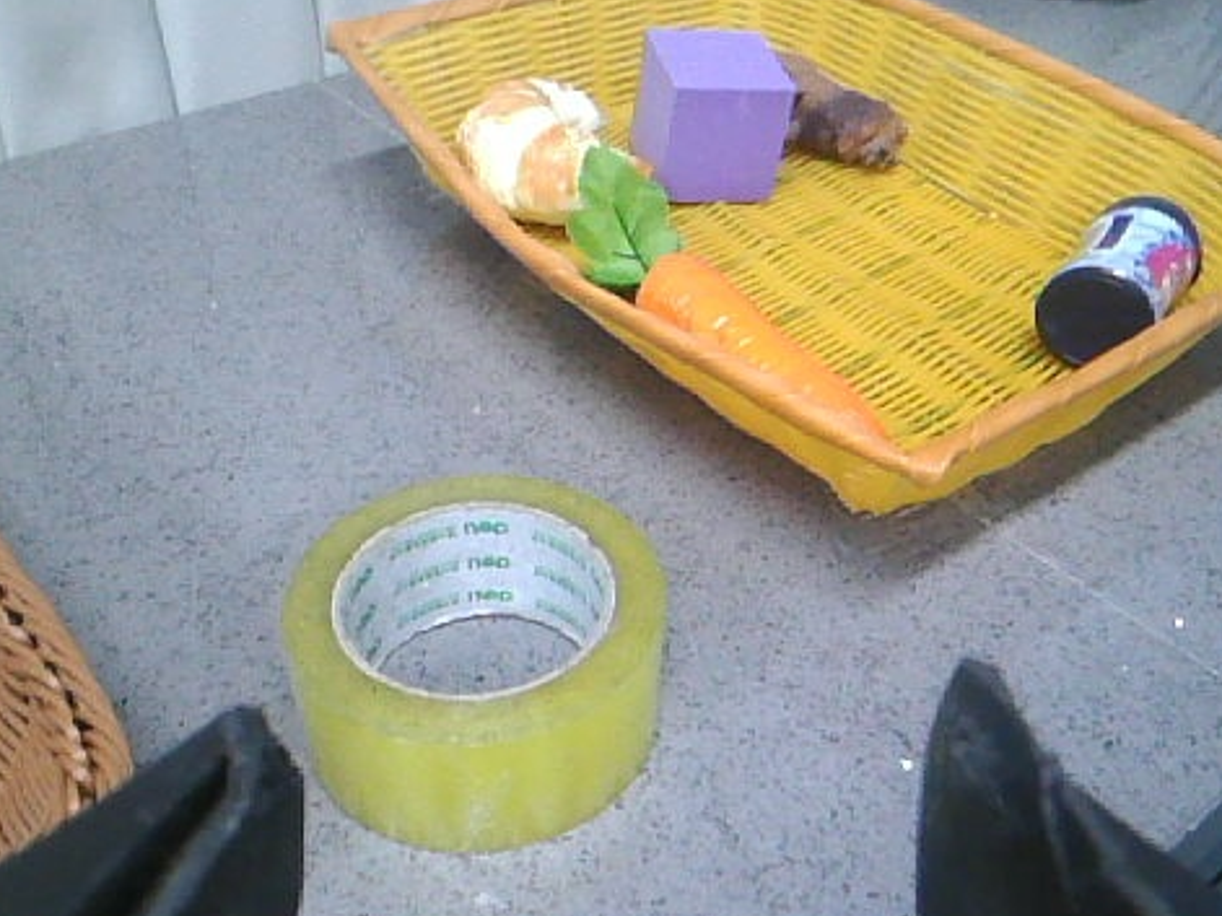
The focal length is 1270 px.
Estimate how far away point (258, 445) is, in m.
0.50
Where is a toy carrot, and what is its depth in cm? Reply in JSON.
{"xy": [626, 237], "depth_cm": 54.0}
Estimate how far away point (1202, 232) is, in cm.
56.6
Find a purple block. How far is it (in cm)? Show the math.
Location: (714, 102)
Opposite edges: (699, 201), (726, 30)
Apparent span = √((726 - 699)² + (201 - 30)²) = 173 px
True span ≈ 8.4 cm
Depth = focal length × true span / apparent span = 1270 × 8.4 / 173 = 61.7 cm
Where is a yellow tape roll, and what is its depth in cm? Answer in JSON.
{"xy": [499, 769], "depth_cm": 33.8}
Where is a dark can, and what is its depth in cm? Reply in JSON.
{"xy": [1135, 268], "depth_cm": 50.4}
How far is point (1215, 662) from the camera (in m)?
0.42
